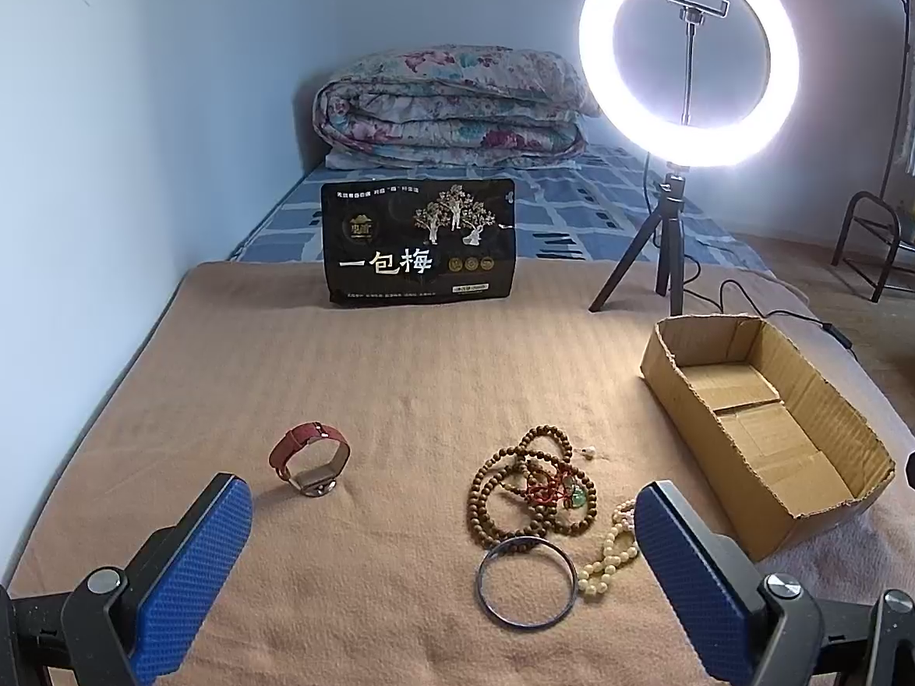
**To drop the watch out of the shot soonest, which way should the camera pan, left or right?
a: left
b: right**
b

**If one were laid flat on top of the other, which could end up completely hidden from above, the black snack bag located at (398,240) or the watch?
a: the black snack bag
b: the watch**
b

